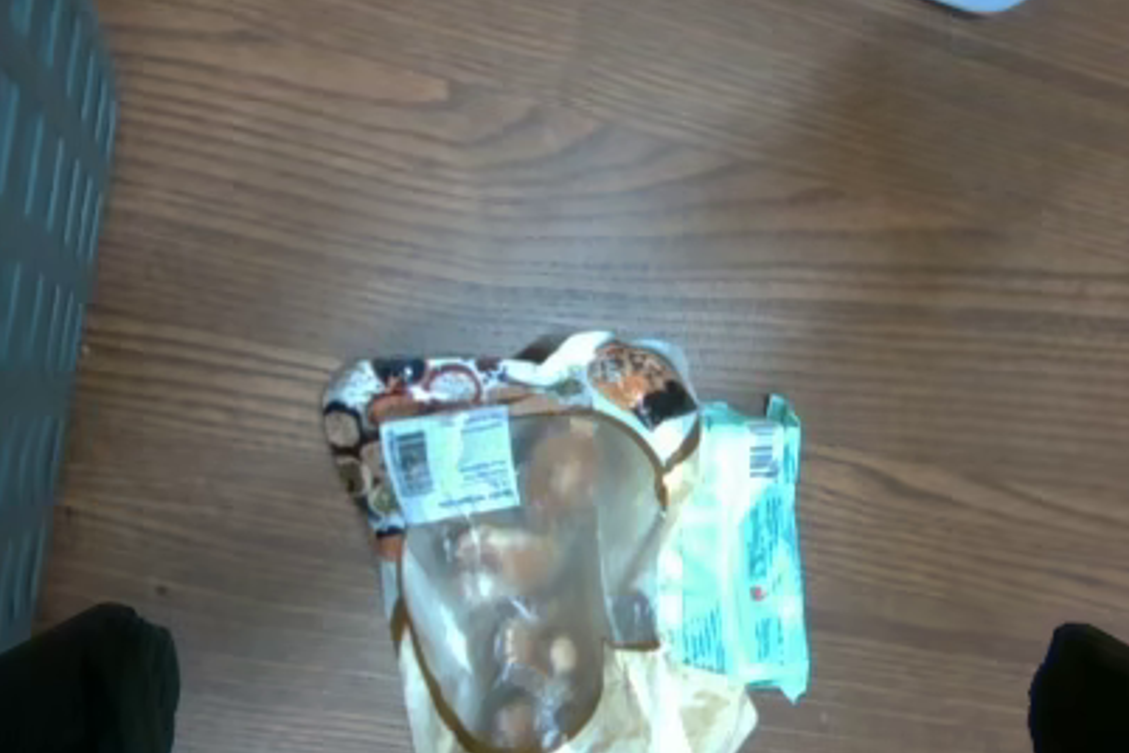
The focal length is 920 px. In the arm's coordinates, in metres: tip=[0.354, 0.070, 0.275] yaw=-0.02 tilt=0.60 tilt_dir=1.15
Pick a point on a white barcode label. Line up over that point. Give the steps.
White barcode label: pixel (445, 450)
Spot straight below the gripper: (416, 490)
Offset right in the picture ≈ 0.010 m
Offset up in the picture ≈ 0.015 m
Picture right, in the arm's axes = (cos(yaw), sin(yaw)) = (cos(-0.02), sin(-0.02)) = (1.000, -0.020)
Picture up, in the arm's axes = (-sin(yaw), cos(yaw)) = (0.020, 1.000)
Move = offset right · picture right + offset up · picture up = 0.010 · (1.000, -0.020) + 0.015 · (0.020, 1.000) = (0.010, 0.015) m
Target = tip + move = (0.354, 0.070) + (0.010, 0.015) = (0.364, 0.085) m
Length of the move = √(0.010² + 0.015²) = 0.018 m
Already lined up (within 0.02 m)? 0.018 < 0.02, so yes
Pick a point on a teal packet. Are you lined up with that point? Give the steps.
Teal packet: pixel (734, 577)
Spot straight below the gripper: (416, 490)
Offset right in the picture ≈ 0.129 m
Offset up in the picture ≈ -0.035 m
Picture right, in the arm's axes = (cos(yaw), sin(yaw)) = (cos(-0.02), sin(-0.02)) = (1.000, -0.020)
Picture up, in the arm's axes = (-sin(yaw), cos(yaw)) = (0.020, 1.000)
Move = offset right · picture right + offset up · picture up = 0.129 · (1.000, -0.020) + (-0.035) · (0.020, 1.000) = (0.128, -0.038) m
Target = tip + move = (0.354, 0.070) + (0.128, -0.038) = (0.482, 0.032) m
Length of the move = √(0.128² + (-0.038)²) = 0.134 m
Lined up (within 0.02 m)? 0.134 ≥ 0.02, so no
